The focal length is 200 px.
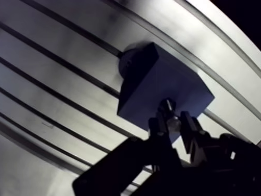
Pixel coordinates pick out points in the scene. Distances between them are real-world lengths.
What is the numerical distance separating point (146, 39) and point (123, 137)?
155mm

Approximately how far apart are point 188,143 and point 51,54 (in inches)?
8.29

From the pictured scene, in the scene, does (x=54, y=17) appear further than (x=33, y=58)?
No

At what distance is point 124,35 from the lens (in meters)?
0.237

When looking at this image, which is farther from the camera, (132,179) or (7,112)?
(7,112)

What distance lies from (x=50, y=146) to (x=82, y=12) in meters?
0.233

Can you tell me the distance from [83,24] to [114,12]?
0.136 feet

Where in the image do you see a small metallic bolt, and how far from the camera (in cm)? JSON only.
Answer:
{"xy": [174, 123], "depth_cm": 17.2}

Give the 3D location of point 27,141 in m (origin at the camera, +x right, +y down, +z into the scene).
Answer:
(-0.188, 0.080, 0.325)

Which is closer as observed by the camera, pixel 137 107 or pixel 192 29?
pixel 137 107

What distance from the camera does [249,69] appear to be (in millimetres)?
251

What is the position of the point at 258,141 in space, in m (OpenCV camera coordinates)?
(0.240, 0.082, 0.313)

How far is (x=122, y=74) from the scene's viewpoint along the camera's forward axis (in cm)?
25.0

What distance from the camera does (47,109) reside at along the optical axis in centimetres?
29.1

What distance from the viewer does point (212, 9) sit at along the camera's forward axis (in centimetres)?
21.6

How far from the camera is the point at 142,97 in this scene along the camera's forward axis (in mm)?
197

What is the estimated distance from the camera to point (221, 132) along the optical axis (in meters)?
0.303

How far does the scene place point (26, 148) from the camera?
31.8cm
